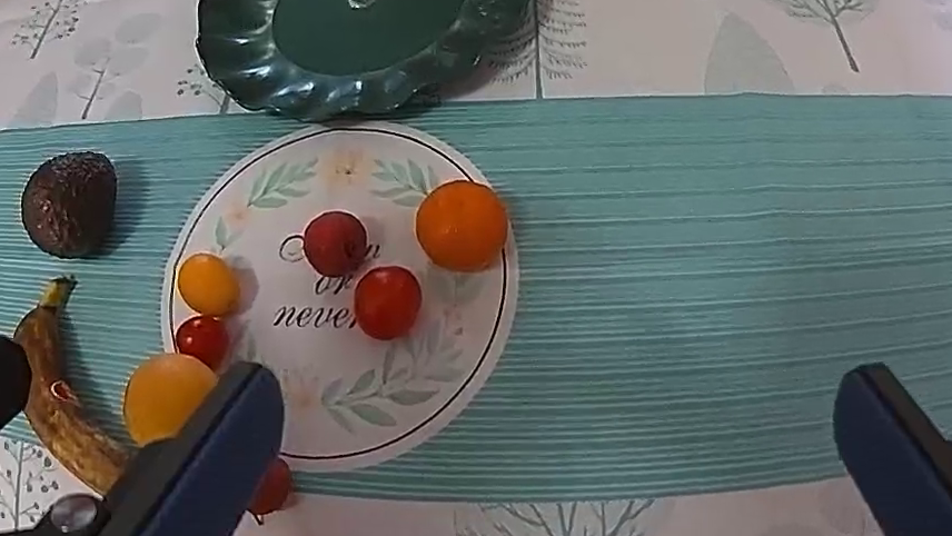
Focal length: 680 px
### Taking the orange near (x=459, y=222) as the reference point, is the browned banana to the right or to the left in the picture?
left

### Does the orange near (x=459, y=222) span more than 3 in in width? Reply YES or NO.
NO

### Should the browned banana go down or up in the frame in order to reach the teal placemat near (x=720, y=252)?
up

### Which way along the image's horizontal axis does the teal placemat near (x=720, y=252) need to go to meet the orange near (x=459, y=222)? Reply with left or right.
left

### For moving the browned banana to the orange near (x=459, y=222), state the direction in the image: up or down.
up

